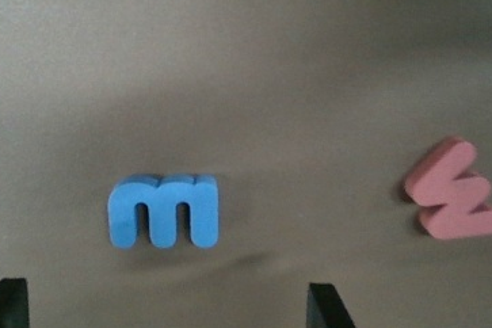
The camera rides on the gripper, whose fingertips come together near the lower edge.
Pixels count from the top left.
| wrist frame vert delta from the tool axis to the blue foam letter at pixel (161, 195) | Up by 34 mm. |
